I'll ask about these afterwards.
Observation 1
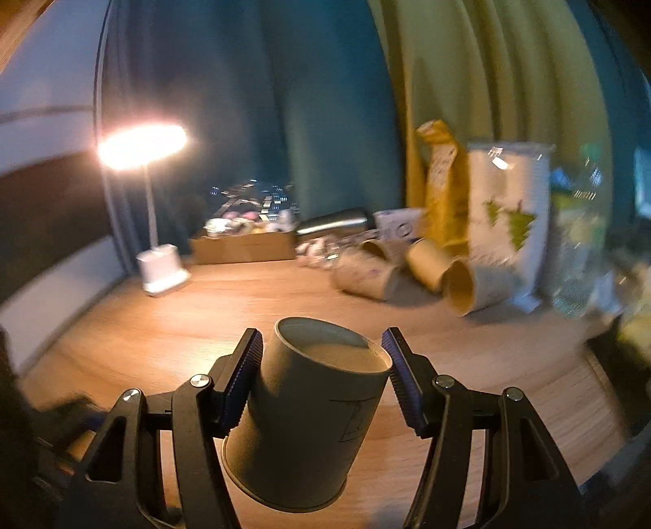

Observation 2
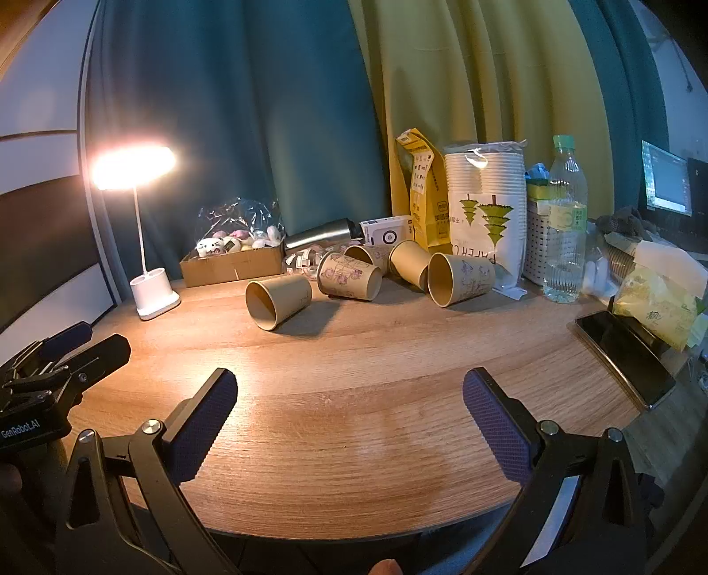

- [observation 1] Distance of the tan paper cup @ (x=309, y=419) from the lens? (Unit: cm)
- Somewhere near 7.9 cm.
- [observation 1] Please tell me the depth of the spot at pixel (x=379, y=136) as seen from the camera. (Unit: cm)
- Close to 49.2 cm.
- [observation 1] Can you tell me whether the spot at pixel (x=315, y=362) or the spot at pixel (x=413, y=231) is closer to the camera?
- the spot at pixel (x=315, y=362)
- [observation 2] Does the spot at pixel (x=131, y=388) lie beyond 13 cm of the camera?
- yes
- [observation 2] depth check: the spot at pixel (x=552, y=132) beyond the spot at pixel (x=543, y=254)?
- yes
